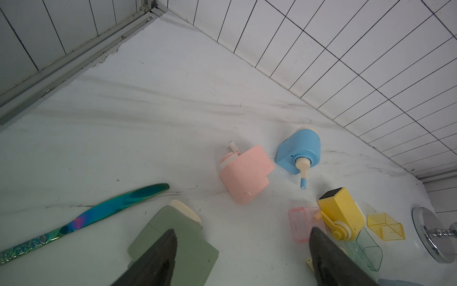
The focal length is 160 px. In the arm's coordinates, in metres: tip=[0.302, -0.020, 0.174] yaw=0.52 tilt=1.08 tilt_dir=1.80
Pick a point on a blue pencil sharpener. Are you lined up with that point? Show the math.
Blue pencil sharpener: at (299, 151)
Going straight down, the gripper lands at: (192, 240)
Gap right in the picture ≈ 0.176 m
Gap up in the picture ≈ 0.136 m
Picture right, in the arm's axes = (cos(yaw), sin(yaw)) = (cos(0.52), sin(0.52)) = (0.868, 0.497)
Picture up, in the arm's axes = (-sin(yaw), cos(yaw)) = (-0.497, 0.868)
Move = gap right × picture right + gap up × picture up = 0.176 × (0.868, 0.497) + 0.136 × (-0.497, 0.868) = (0.085, 0.206) m
Target = tip + move = (0.302, -0.020) + (0.085, 0.206) = (0.387, 0.186) m
Length of the move = √(0.085² + 0.206²) = 0.223 m
Lined up (within 0.02 m)? 0.223 ≥ 0.02, so no
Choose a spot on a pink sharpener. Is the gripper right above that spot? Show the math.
Pink sharpener: at (245, 169)
Going straight down, the gripper lands at: (192, 240)
Gap right in the picture ≈ 0.070 m
Gap up in the picture ≈ 0.089 m
Picture right, in the arm's axes = (cos(yaw), sin(yaw)) = (cos(0.52), sin(0.52)) = (0.868, 0.497)
Picture up, in the arm's axes = (-sin(yaw), cos(yaw)) = (-0.497, 0.868)
Move = gap right × picture right + gap up × picture up = 0.070 × (0.868, 0.497) + 0.089 × (-0.497, 0.868) = (0.017, 0.112) m
Target = tip + move = (0.302, -0.020) + (0.017, 0.112) = (0.319, 0.092) m
Length of the move = √(0.017² + 0.112²) = 0.113 m
Lined up (within 0.02 m)? 0.113 ≥ 0.02, so no
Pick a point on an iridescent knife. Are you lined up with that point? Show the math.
Iridescent knife: at (126, 200)
Going straight down, the gripper lands at: (192, 240)
Gap right in the picture ≈ -0.077 m
Gap up in the picture ≈ 0.042 m
Picture right, in the arm's axes = (cos(yaw), sin(yaw)) = (cos(0.52), sin(0.52)) = (0.868, 0.497)
Picture up, in the arm's axes = (-sin(yaw), cos(yaw)) = (-0.497, 0.868)
Move = gap right × picture right + gap up × picture up = -0.077 × (0.868, 0.497) + 0.042 × (-0.497, 0.868) = (-0.088, -0.002) m
Target = tip + move = (0.302, -0.020) + (-0.088, -0.002) = (0.214, -0.022) m
Length of the move = √((-0.088)² + (-0.002)²) = 0.088 m
Lined up (within 0.02 m)? 0.088 ≥ 0.02, so no
